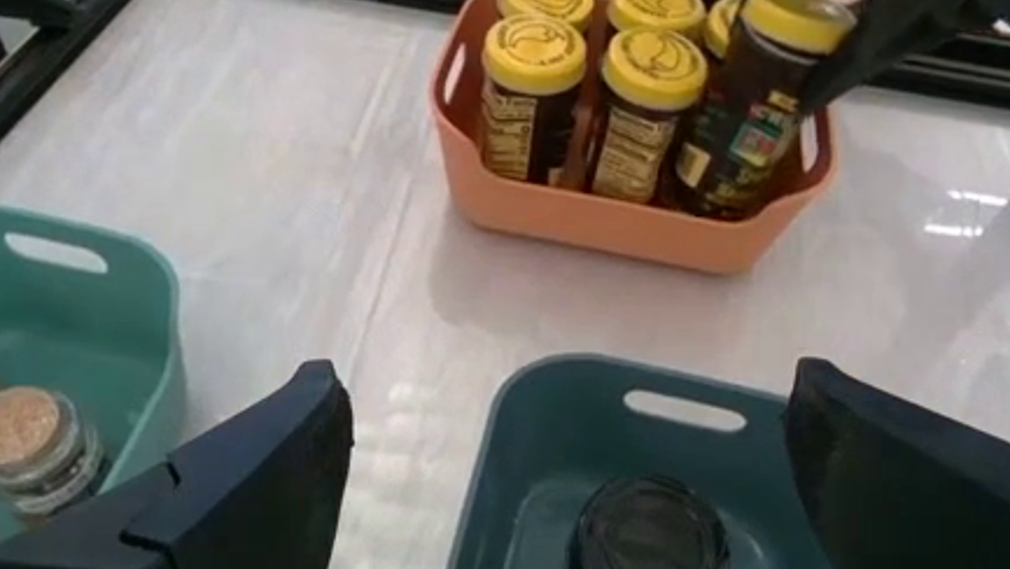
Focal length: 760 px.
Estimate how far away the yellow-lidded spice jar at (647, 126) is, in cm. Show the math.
Physical span ≈ 8.6 cm
Edges: (640, 202), (658, 31)
Apparent span = √((658 - 640)² + (202 - 31)²) = 172 px
Depth = focal length · physical span / apparent span = 760 · 8.6 / 172 = 38.0 cm
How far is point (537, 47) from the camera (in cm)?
36.0
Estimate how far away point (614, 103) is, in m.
0.364
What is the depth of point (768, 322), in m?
0.404
